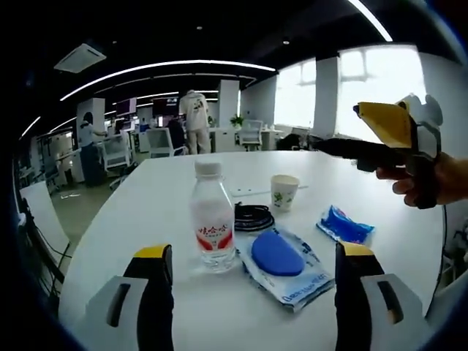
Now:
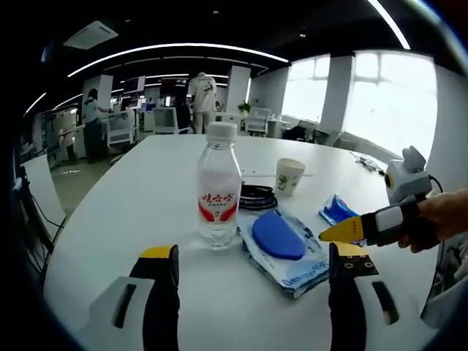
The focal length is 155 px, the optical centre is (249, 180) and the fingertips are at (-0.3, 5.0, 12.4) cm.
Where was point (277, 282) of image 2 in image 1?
[277, 299]
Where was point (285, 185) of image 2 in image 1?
[281, 202]
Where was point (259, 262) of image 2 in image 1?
[260, 282]
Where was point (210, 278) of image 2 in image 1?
[214, 300]
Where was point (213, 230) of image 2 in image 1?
[213, 257]
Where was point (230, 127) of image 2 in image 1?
[216, 164]
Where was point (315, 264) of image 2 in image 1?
[314, 277]
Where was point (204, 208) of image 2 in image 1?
[201, 239]
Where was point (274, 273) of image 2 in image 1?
[274, 291]
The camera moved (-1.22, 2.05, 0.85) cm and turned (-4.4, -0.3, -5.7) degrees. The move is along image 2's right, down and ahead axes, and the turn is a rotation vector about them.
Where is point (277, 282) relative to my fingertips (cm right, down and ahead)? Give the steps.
Match in image 1: (277, 299)
Lens distortion: too large to triangulate
Estimated depth ≈ 16.2 cm
Right of the camera ≈ 3.6 cm
Down from the camera ≈ 12.9 cm
From the fingertips = (right, down, depth) − fingertips = (3.6, 12.9, 16.2) − (-0.3, 5.0, 12.4) = (3.9, 7.9, 3.8) cm
Between the fingers? no
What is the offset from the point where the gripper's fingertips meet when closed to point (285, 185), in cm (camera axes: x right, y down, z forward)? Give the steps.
Match in image 1: (281, 202)
Lens distortion: small
Without the rotation = (281, 202) rotated by (4.4, 0.3, 5.7) degrees = (280, 193)
Parallax in y = 193 − 185 = 8 px, too small to triangulate
Estimated depth ≈ 37.2 cm
Right of the camera ≈ 8.8 cm
Down from the camera ≈ 1.2 cm
From the fingertips = (right, down, depth) − fingertips = (8.8, 1.2, 37.2) − (-0.3, 5.0, 12.4) = (9.1, -3.8, 24.8) cm
Between the fingers? no
